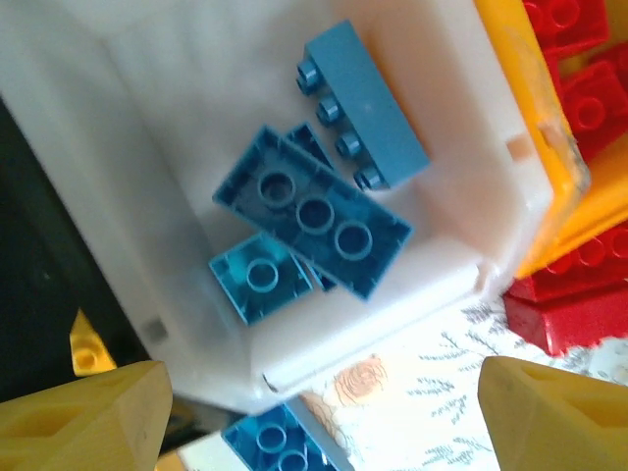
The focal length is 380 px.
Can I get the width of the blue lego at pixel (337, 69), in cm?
About 2.9 cm
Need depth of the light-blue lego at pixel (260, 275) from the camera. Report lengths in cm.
About 15.8 cm
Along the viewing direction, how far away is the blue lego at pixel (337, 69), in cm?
About 14.2 cm
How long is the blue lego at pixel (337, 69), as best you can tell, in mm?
About 63 mm
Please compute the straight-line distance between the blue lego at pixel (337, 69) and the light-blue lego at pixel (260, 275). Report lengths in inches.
About 3.4 in
